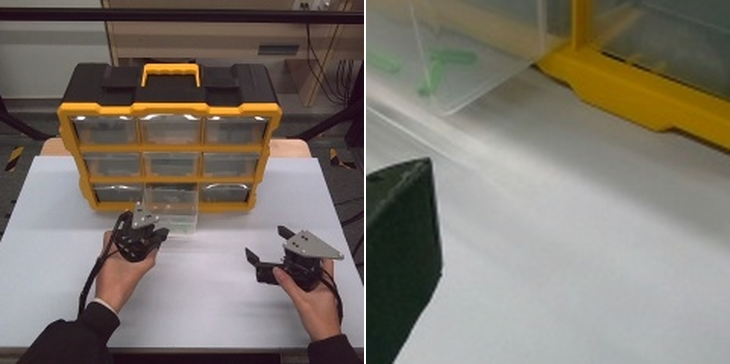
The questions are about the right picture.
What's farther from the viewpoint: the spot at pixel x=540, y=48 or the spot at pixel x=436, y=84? The spot at pixel x=540, y=48
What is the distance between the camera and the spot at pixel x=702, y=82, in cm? About 24.1 cm
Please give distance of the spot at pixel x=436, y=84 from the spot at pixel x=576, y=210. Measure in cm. About 8.0 cm
